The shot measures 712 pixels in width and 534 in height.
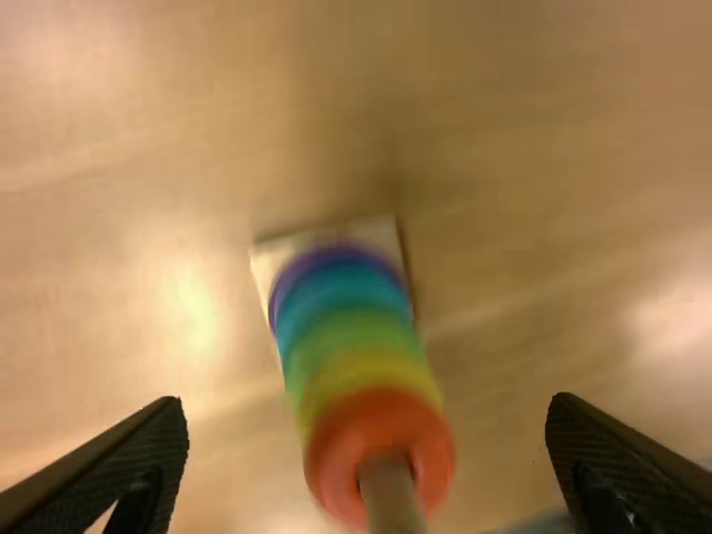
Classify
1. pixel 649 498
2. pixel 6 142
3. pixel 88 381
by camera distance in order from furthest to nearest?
pixel 88 381 > pixel 6 142 > pixel 649 498

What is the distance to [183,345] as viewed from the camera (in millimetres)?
265

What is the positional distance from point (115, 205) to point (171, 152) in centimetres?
4.3

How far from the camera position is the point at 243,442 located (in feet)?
0.94

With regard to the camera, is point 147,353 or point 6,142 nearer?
point 6,142

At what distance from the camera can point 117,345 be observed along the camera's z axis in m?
0.26

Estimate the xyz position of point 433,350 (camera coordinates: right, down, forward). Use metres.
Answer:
(0.049, 0.057, 0.290)

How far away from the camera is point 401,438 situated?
0.428 feet

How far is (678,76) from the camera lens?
0.26m

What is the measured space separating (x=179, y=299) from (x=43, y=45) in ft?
0.48

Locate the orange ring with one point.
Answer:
(381, 443)

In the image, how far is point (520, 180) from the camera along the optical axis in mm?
266

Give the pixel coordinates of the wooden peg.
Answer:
(392,494)

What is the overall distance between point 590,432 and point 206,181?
0.729ft

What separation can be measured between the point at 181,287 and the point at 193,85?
113mm

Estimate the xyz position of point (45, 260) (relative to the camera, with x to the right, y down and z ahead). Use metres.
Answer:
(-0.176, -0.002, 0.241)

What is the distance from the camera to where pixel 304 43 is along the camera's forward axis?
23.0 centimetres

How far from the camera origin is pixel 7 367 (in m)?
0.25

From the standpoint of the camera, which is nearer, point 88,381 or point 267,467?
point 88,381

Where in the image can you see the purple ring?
(282, 293)
